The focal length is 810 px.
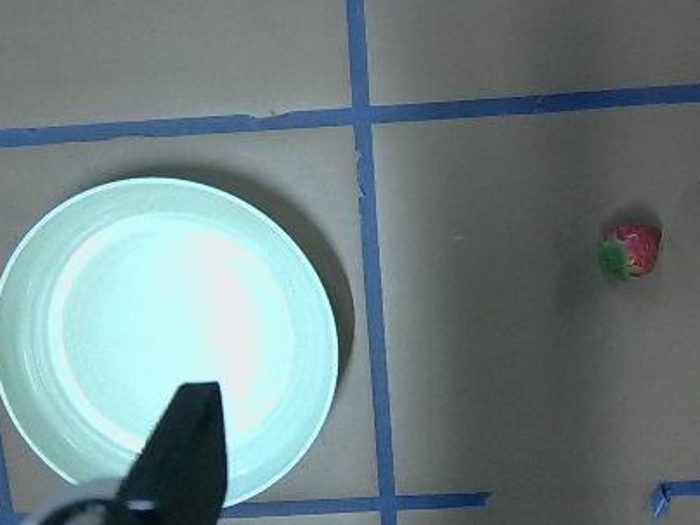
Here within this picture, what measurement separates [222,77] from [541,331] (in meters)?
0.23

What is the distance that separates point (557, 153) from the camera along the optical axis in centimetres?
44.2

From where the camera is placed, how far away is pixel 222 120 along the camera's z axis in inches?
17.94

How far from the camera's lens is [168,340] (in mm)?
481

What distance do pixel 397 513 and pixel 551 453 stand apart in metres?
0.10

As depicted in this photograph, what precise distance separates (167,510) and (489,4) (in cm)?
37.2

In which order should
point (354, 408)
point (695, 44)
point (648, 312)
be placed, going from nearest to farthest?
point (695, 44), point (648, 312), point (354, 408)

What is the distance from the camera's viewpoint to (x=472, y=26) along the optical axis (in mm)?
432

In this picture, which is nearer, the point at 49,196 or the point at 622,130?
the point at 622,130

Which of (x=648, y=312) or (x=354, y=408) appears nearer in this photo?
(x=648, y=312)

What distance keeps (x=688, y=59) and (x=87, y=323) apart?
0.37 metres

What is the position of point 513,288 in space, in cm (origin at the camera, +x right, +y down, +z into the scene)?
(9.4, 1.5, 46.0)

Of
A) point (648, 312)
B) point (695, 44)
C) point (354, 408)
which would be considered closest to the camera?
point (695, 44)

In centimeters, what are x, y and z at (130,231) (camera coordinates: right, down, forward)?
(-12.3, -1.8, 46.7)

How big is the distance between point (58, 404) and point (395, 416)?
0.20 metres

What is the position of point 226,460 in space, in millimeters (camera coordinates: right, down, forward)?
(-22, 36, 151)

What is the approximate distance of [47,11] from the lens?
1.483ft

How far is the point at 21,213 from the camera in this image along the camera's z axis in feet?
1.57

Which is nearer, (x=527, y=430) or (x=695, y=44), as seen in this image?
(x=695, y=44)

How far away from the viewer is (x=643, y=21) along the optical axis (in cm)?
42.3

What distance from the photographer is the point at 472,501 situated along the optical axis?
1.610 ft

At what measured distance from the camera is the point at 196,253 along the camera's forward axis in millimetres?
467

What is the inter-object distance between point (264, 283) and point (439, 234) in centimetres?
10.3
